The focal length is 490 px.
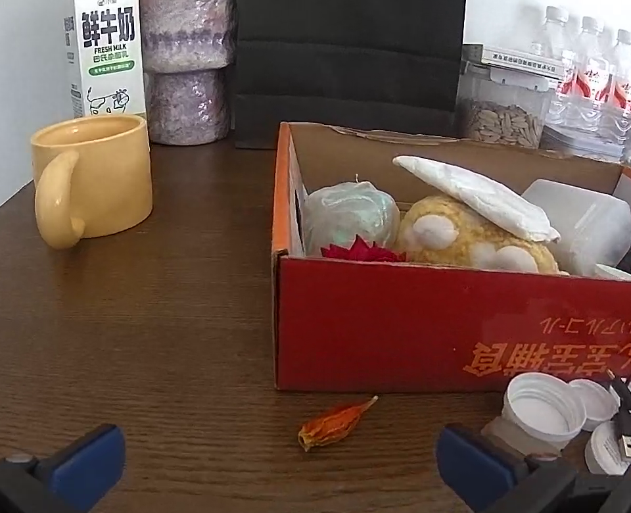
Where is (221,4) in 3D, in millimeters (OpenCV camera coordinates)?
(-101, -287, 497)

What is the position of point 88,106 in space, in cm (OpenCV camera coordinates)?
(-23.7, -16.5, 46.7)

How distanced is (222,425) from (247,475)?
2.9 centimetres

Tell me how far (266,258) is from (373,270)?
0.511 ft

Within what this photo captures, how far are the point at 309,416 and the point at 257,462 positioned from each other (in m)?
0.033

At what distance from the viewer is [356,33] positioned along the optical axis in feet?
1.669

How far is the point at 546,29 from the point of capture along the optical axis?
578mm

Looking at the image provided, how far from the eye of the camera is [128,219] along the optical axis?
357 mm

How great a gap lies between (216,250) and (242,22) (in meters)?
0.307

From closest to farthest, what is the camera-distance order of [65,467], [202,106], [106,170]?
[65,467] → [106,170] → [202,106]

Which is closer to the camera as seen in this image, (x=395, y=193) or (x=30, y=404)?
(x=30, y=404)

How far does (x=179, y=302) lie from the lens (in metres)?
0.279

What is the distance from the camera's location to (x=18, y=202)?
0.406 metres

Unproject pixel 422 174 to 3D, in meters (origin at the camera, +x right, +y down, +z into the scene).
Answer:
(0.066, -0.051, 0.295)

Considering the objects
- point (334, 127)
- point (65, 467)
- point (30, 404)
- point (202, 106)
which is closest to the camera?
point (65, 467)

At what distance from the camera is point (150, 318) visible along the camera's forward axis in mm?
263

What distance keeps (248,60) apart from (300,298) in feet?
1.358

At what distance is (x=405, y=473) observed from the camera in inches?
7.11

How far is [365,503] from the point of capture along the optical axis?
0.167 meters

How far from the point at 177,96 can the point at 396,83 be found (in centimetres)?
25.1

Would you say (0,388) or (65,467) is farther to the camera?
(0,388)

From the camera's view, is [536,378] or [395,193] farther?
[395,193]

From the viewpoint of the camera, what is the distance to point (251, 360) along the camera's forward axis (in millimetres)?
237
